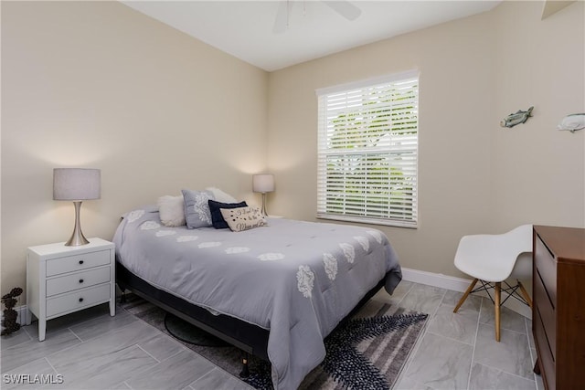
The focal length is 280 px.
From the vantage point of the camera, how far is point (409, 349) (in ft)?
6.50

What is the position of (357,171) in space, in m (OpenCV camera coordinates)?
(0.85, -0.31, 3.68)

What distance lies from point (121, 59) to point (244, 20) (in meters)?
1.31

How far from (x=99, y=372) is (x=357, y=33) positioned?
3.84m

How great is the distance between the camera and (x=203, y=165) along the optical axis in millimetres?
3629

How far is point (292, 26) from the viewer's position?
3.13 m

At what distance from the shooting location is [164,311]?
252 centimetres

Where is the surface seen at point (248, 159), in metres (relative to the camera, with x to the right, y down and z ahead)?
(-0.66, -0.53, 4.25)

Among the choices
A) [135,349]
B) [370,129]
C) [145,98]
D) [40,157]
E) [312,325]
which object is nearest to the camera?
[312,325]

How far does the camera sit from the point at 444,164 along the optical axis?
3.07 m

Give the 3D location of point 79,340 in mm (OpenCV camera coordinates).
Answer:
(-1539, 1053, 2061)

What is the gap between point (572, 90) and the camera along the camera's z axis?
198 centimetres

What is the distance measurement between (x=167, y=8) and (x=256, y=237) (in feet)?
8.13

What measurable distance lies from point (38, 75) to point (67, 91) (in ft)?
0.67

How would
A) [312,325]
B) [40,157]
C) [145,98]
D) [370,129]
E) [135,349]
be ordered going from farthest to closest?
[370,129] → [145,98] → [40,157] → [135,349] → [312,325]

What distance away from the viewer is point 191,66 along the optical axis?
343 centimetres

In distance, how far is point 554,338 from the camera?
115 centimetres

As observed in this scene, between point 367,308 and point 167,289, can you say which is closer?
point 167,289

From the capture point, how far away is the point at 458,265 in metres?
2.42

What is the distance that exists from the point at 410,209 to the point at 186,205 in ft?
8.09

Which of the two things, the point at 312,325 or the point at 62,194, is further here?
the point at 62,194

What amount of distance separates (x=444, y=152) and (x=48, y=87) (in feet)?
12.3

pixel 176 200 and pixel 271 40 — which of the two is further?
pixel 271 40
